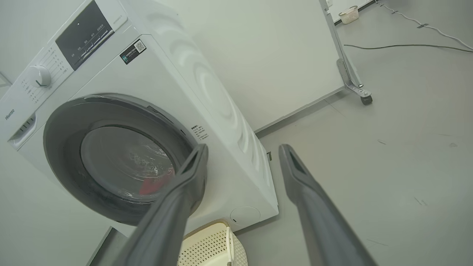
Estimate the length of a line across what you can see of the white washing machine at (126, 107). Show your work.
True size: about 77.3 cm
Opposite edges: (48, 42), (260, 220)
Apparent size = sqrt((260 - 48)^2 + (220 - 42)^2) = 277 px
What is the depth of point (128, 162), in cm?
63.6
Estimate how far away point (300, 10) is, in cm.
80.4
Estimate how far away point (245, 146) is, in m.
0.709
